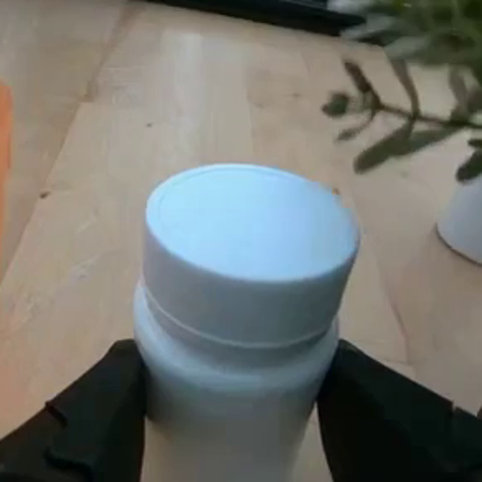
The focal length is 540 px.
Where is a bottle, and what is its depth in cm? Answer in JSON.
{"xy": [235, 359], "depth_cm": 8.6}
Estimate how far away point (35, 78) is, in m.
0.307
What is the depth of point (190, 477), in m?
0.107
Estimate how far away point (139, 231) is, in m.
0.216
